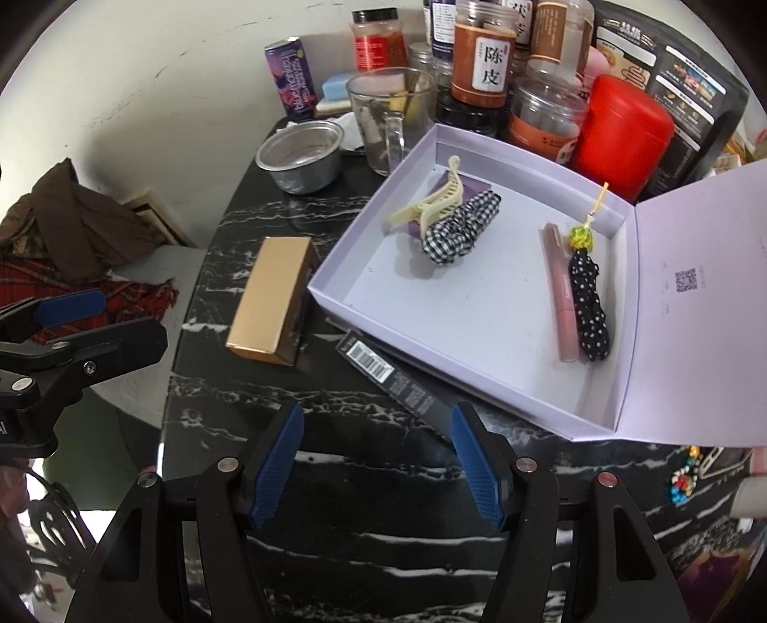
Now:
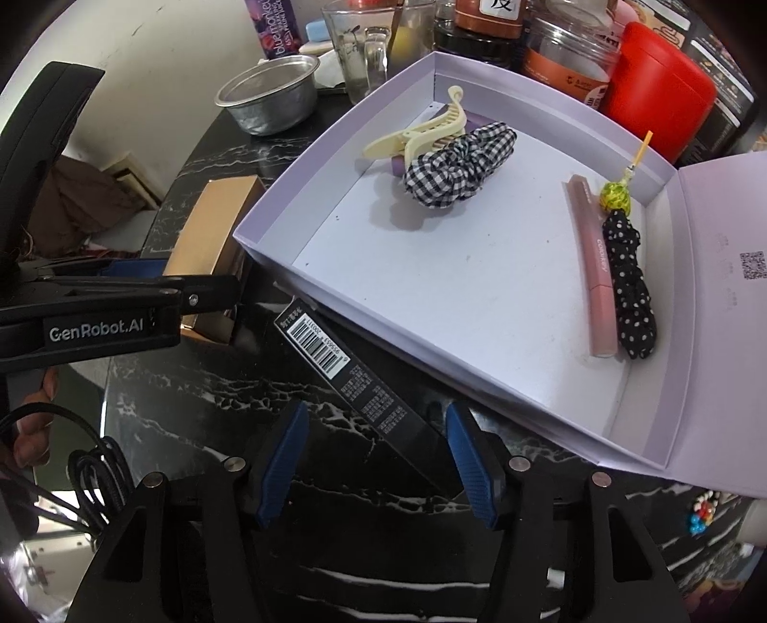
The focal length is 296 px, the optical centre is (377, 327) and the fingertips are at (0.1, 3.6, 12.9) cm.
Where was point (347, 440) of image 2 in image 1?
[387, 429]
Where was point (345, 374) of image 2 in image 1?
[391, 379]
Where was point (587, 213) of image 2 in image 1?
[556, 254]
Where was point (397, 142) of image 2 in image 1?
[413, 212]
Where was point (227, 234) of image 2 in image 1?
[294, 284]
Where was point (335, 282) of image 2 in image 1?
[374, 317]
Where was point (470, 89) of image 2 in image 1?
[465, 154]
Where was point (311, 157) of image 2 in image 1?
[355, 229]
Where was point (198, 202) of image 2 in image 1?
[260, 255]
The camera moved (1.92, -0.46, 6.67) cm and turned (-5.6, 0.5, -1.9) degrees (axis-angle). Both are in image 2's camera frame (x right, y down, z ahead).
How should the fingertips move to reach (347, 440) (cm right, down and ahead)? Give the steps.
Match in image 1: (387, 429)
Lens distortion: small
With the camera's turn undone = (387, 429) rotated by (5.6, -0.5, 1.9) degrees = (381, 398)
Parallax in y = 398 - 440 = -42 px
Pixels from centre = 398 - 327 = 71 px
Depth = (focal length * move down - pixels from centre * move ahead) / parallax = (296 * (-0.46) - 71 * 6.67) / (-42) = (-136.16 - 473.57) / (-42) = -609.73 / (-42) = 14.5 cm
Right of the camera ~ -1.6 cm
Down from the camera ~ 5.9 cm
Offset = (right, down, depth) - fingertips = (-1.6, 5.9, 14.5) - (0.1, 3.6, 12.9) = (-1.7, 2.3, 1.6) cm
If I closed now, would that point be between the fingertips? no
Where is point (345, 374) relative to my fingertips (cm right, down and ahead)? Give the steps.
Match in image 1: (391, 379)
Lens distortion: small
With the camera's turn undone = (391, 379) rotated by (5.6, -0.5, 1.9) degrees = (387, 350)
Parallax in x = 387 - 345 = 42 px
Pixels from centre = 387 - 377 = 10 px
Depth = (focal length * move right - pixels from centre * move ahead) / parallax = (296 * 1.92 - 10 * 6.67) / 42 = (568.32 - 66.7) / 42 = 501.62 / 42 = 11.9 cm
Right of the camera = (x - centre x) * depth / focal length = (345 - 377) * 11.9 / 296 = -1.3 cm
Down from the camera = (y - centre y) * depth / focal length = (374 - 327) * 11.9 / 296 = 1.9 cm
Offset = (right, down, depth) - fingertips = (-1.3, 1.9, 11.9) - (0.1, 3.6, 12.9) = (-1.4, -1.7, -1.0) cm
If I closed now, would that point be between the fingertips? no
